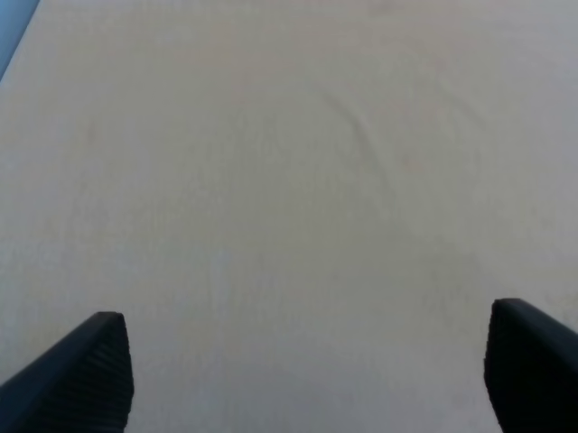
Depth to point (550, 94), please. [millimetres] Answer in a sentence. The estimated depth of point (550, 94) from the camera is 508 millimetres.
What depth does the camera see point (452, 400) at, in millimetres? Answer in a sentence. Measured from the camera, point (452, 400) is 355 millimetres away.
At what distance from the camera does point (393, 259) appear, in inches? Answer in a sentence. The camera sees point (393, 259) at a depth of 16.1 inches.
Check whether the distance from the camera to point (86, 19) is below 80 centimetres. Yes.
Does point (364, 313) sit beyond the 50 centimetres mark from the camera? No.
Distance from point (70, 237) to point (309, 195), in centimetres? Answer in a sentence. Going straight from point (309, 195) to point (70, 237) covers 18.1 centimetres.
